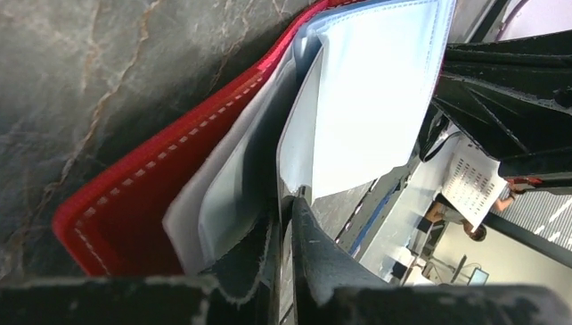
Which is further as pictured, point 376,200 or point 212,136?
point 376,200

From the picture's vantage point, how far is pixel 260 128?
118 millimetres

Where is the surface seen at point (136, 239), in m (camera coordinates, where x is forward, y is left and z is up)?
(0.095, 0.036, -0.019)

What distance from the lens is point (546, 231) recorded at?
3583 millimetres

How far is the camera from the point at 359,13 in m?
0.128

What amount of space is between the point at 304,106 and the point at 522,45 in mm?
115

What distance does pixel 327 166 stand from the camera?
17.6cm

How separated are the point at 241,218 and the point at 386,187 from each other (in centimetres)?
25.2

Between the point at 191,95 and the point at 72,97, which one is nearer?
the point at 72,97

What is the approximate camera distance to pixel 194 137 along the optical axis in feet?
0.317

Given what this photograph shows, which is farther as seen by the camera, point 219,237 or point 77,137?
point 219,237

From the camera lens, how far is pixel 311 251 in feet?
0.296

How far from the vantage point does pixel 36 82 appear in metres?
0.064

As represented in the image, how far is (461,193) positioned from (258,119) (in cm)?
78.7

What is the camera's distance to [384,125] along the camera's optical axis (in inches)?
6.74

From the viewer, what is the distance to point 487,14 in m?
0.401

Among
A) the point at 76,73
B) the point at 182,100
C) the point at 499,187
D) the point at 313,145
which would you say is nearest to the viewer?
the point at 76,73

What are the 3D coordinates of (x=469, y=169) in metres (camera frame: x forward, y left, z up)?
(0.735, -0.352, -0.013)

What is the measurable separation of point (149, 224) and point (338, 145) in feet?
0.313

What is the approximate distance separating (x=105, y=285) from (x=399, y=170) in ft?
1.131

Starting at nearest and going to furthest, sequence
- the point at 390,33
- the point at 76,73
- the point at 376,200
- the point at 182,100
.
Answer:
the point at 76,73
the point at 182,100
the point at 390,33
the point at 376,200

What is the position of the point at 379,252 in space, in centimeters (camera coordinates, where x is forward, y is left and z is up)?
(49.6, -12.1, -11.5)

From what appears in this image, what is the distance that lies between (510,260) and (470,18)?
4.064m
